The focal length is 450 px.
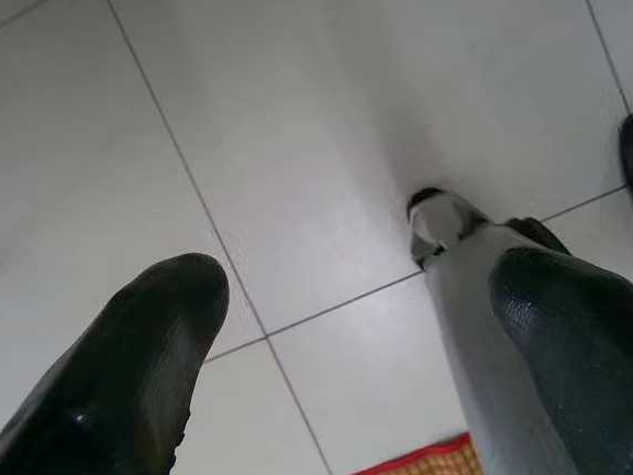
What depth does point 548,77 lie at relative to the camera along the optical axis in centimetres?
56.5

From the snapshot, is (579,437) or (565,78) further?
(565,78)

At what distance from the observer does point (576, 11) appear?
1.818 feet

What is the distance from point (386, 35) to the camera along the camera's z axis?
1.879 ft

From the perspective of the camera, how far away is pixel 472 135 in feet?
1.908

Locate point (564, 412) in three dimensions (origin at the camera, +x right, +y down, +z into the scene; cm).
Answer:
(4.3, 3.0, 7.6)

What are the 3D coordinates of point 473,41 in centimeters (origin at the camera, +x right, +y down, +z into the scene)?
(19.8, -24.8, 56.8)

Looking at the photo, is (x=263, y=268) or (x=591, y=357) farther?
(x=263, y=268)

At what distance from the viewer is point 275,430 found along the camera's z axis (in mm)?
657

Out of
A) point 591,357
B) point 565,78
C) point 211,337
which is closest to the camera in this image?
point 591,357

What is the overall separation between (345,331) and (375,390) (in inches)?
3.75

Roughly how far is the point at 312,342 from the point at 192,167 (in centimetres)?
29.7

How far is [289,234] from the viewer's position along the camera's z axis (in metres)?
0.622

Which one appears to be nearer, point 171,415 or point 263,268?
point 171,415

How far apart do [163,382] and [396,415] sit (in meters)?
0.625

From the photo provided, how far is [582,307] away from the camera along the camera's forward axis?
0.231 ft

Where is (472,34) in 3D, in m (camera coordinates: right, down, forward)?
(0.197, -0.256, 0.567)

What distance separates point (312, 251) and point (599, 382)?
0.557 meters

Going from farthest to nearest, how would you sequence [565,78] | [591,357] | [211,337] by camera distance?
[565,78], [211,337], [591,357]

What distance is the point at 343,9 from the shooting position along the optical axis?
0.572 m

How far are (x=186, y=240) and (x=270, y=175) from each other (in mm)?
150

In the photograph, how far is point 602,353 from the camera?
0.065 metres
